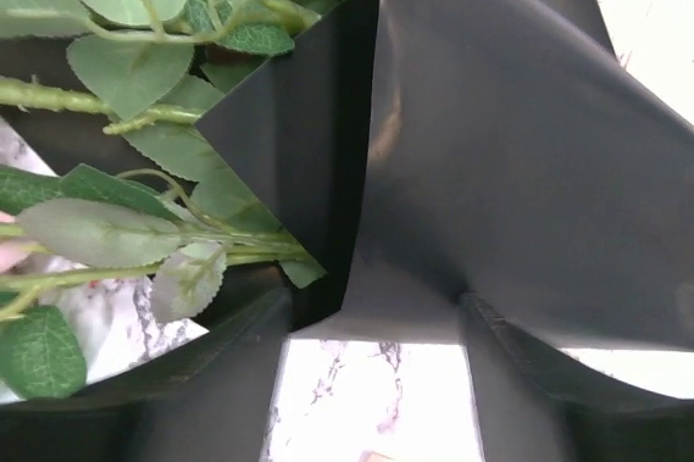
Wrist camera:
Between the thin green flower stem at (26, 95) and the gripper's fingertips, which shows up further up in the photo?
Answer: the thin green flower stem at (26, 95)
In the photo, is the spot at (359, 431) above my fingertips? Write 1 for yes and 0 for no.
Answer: 0
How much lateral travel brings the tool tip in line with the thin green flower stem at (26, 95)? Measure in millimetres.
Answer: left 102 mm
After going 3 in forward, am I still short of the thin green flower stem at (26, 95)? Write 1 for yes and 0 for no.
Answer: 0
